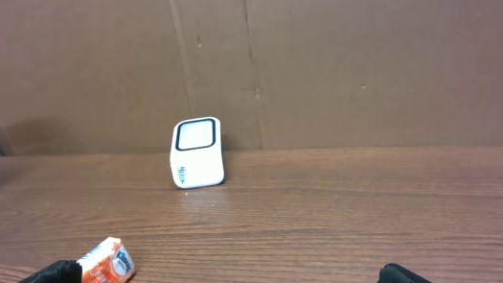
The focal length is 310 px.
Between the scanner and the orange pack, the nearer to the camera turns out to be the orange pack.
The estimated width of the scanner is 9.1cm.
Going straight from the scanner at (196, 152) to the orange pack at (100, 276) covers 25.6cm.
